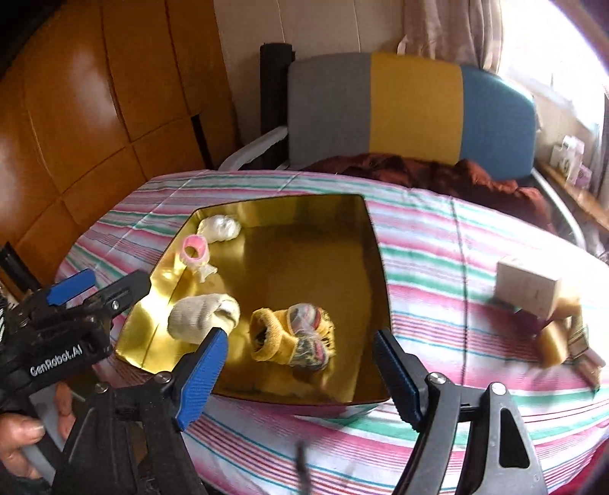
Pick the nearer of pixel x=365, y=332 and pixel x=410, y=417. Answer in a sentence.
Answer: Between pixel x=365, y=332 and pixel x=410, y=417, the lens is nearest to pixel x=410, y=417.
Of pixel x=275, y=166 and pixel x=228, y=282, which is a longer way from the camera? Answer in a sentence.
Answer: Between pixel x=275, y=166 and pixel x=228, y=282, the more distant from the lens is pixel x=275, y=166.
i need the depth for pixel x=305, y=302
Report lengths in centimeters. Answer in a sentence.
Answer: The distance from the camera to pixel x=305, y=302 comes out to 26.9 cm.
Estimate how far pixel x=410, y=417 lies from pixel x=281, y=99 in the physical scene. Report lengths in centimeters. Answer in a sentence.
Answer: From pixel x=281, y=99 to pixel x=410, y=417 it is 122.8 cm.
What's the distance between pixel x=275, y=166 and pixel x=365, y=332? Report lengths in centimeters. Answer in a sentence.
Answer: In the real scene, pixel x=275, y=166 and pixel x=365, y=332 are separated by 104.4 cm, point to point.
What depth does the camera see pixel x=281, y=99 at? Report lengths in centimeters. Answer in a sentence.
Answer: The photo places pixel x=281, y=99 at a depth of 93.0 cm.
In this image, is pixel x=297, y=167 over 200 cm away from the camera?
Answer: no
